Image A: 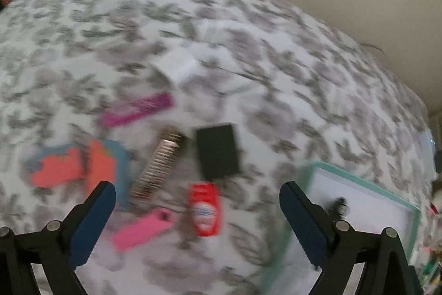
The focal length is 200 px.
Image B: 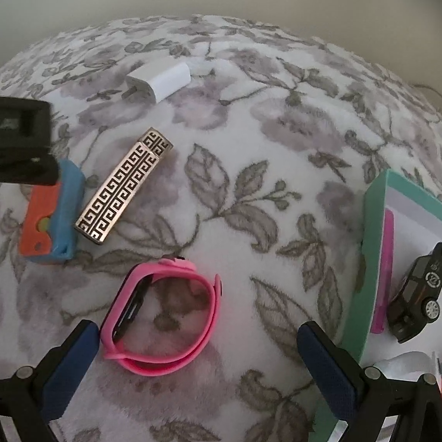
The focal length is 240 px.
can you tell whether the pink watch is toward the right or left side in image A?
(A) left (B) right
A
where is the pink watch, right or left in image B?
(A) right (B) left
B
